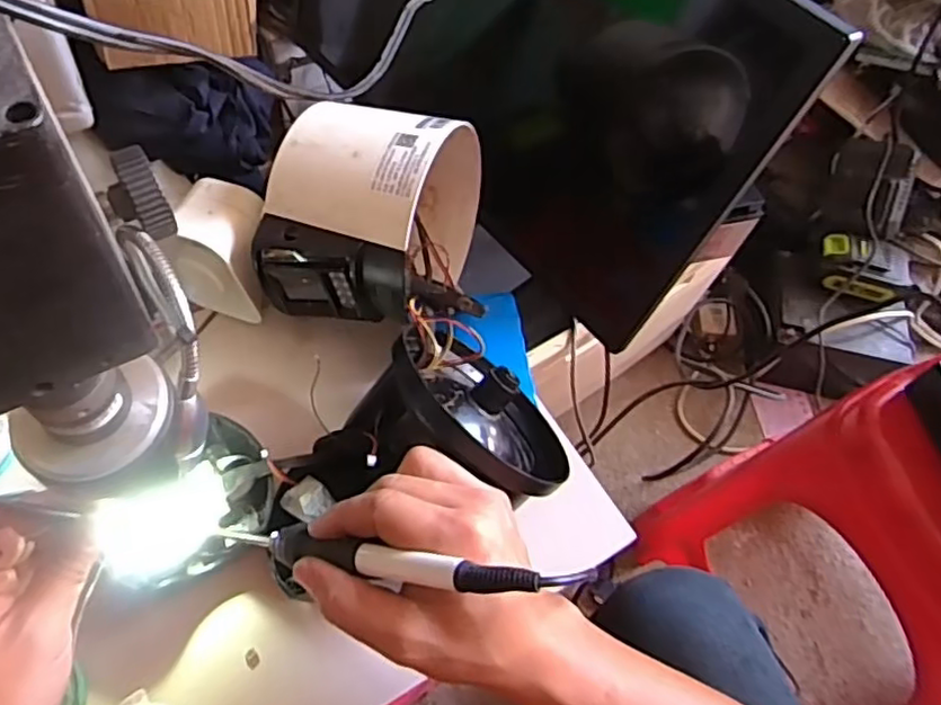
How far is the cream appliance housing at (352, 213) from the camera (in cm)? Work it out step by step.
Endpoints: (262, 209), (479, 209)
Physical size ≈ 14.9 cm
Size in pixels = 479 - 262 = 217 px
Focal length ≈ 710 px
Depth = focal length · physical size / size in pixels = 710 · 14.9 / 217 = 48.8 cm
